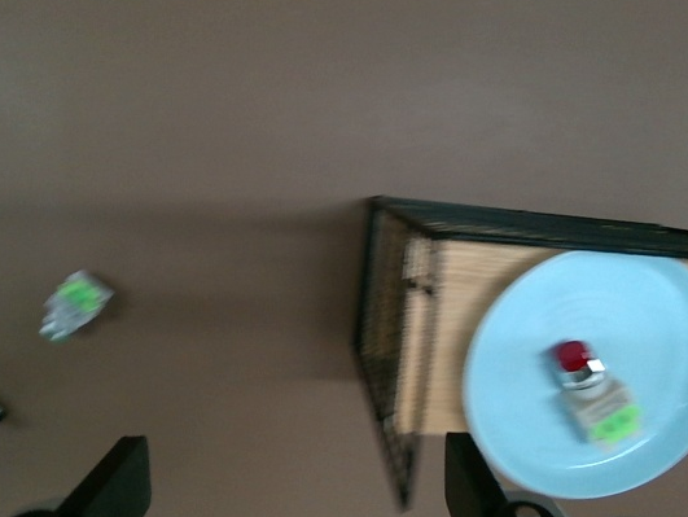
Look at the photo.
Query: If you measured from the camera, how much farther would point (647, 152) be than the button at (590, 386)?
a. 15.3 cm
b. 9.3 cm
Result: a
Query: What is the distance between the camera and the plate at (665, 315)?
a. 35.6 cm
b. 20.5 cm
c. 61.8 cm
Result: a
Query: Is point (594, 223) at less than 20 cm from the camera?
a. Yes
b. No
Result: b
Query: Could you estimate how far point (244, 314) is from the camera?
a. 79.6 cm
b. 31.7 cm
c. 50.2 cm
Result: c
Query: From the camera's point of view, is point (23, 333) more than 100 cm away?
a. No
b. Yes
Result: a
